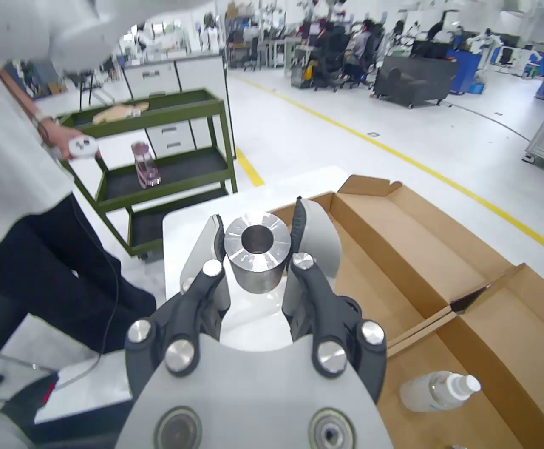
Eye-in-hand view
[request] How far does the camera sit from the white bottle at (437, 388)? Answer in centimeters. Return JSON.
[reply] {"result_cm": 19.9}
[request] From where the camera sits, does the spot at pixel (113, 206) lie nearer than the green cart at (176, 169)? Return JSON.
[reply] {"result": true}
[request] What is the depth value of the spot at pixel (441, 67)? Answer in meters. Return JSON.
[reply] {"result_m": 2.397}
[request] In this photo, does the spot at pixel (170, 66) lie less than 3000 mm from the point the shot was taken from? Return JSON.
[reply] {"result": true}
